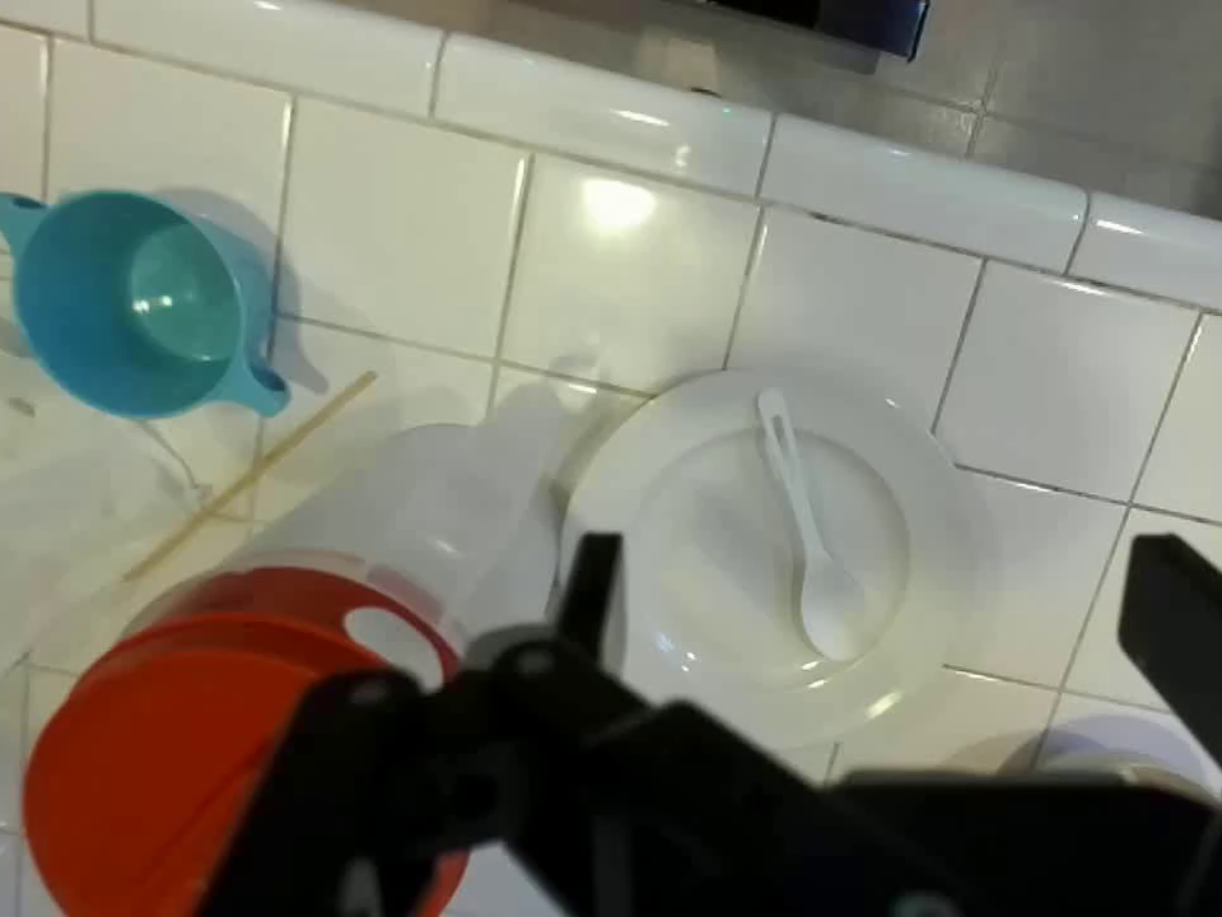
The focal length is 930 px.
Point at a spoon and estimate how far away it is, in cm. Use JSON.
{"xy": [834, 596], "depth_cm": 48.2}
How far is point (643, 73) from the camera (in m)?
1.328
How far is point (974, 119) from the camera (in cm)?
135.5
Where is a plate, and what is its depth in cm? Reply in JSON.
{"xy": [676, 488], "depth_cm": 47.8}
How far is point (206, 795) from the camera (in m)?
0.263
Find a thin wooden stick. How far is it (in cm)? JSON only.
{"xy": [279, 450], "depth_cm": 48.0}
